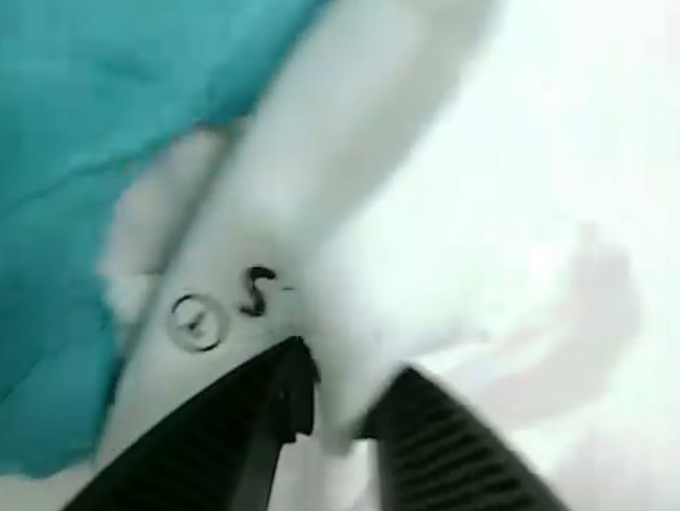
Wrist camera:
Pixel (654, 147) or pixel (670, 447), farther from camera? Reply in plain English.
Of pixel (654, 147) and pixel (670, 447), the more distant from the viewpoint is pixel (670, 447).
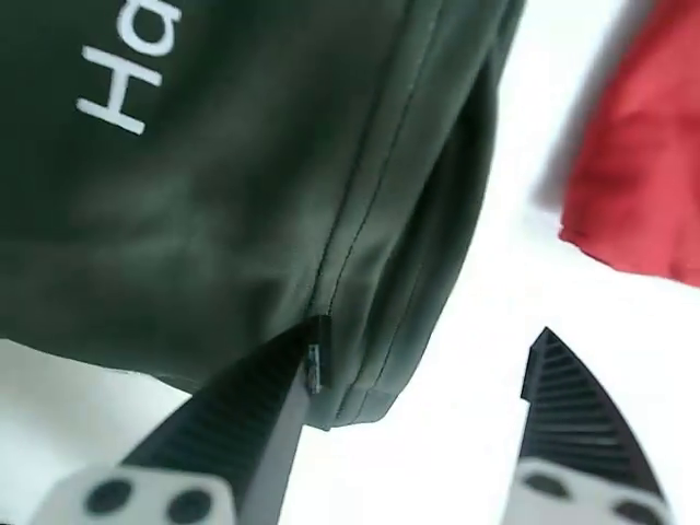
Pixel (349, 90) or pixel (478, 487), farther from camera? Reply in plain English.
Of pixel (349, 90) and pixel (478, 487), the more distant from the viewpoint is pixel (478, 487).
